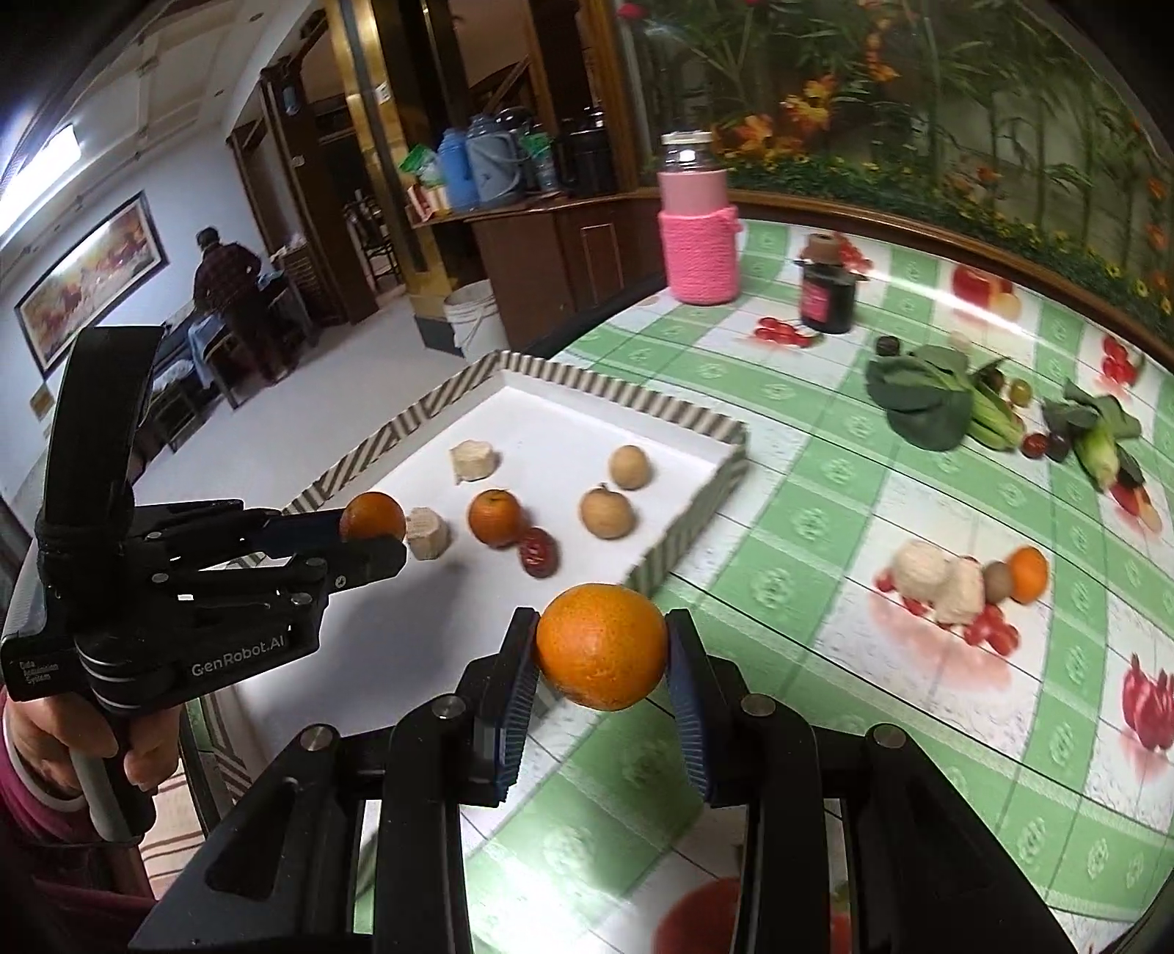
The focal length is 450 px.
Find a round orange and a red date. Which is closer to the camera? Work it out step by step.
Round orange: pixel (601, 641), depth ≈ 9.8 cm
Red date: pixel (536, 544), depth ≈ 22.9 cm
Compare the depths: 9.8 < 22.9
Closer to the camera: round orange
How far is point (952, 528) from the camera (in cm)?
20.5
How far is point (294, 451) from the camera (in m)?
1.86
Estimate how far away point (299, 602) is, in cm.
11.4
